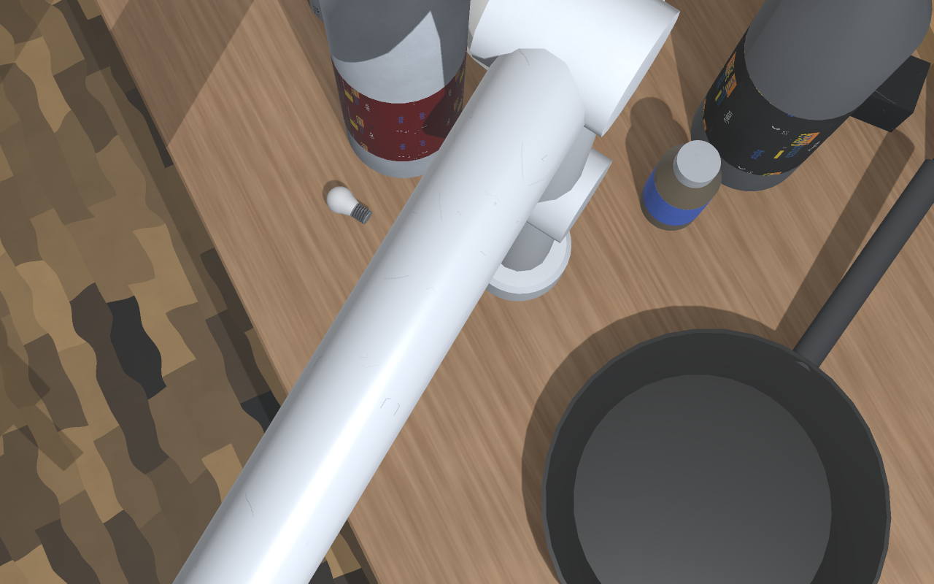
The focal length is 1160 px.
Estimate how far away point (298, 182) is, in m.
0.871
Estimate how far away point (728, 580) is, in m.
0.817
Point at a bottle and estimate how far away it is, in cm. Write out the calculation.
Pixel: (681, 185)
Edges: (655, 167), (708, 202)
Size in pixels = sqrt((708 - 655)**2 + (202 - 167)**2) = 64 px
True size ~ 4.4 cm
Depth = focal length * true size / size in pixels = 1160 * 4.4 / 64 = 79.8 cm
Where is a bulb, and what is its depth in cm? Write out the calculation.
Pixel: (346, 204)
Edges: (330, 190), (364, 223)
Size in pixels = sqrt((364 - 330)**2 + (223 - 190)**2) = 47 px
True size ~ 3.5 cm
Depth = focal length * true size / size in pixels = 1160 * 3.5 / 47 = 86.4 cm
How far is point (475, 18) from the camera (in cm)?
88.6
